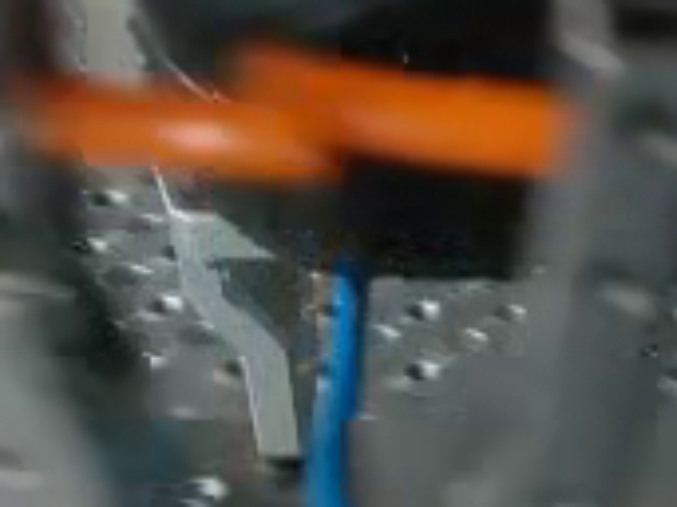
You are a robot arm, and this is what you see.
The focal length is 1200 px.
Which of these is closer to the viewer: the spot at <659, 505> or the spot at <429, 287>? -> the spot at <659, 505>
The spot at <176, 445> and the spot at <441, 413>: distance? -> 2.2 in
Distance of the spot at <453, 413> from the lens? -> 10.1 in
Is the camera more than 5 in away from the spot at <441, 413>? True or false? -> true
